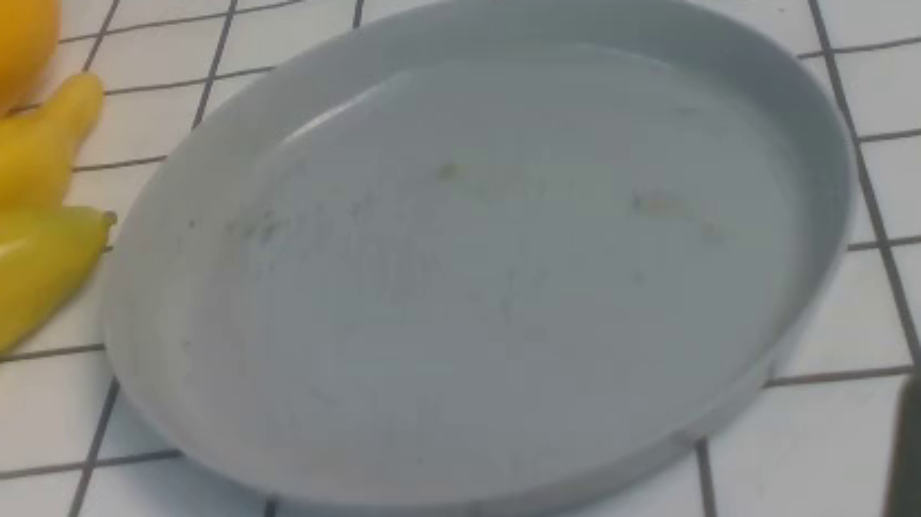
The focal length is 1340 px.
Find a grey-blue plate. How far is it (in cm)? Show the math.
Pixel: (504, 242)
Edge pixels: (105, 318), (852, 200)
Span in the image = sqrt((852 - 105)**2 + (318 - 200)**2) = 756 px
Physical span ~ 19.0 cm
Depth = focal length * physical span / span in the image = 1340 * 19.0 / 756 = 33.7 cm
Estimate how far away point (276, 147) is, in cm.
41.0
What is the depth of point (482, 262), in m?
0.36
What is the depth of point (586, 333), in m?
0.33
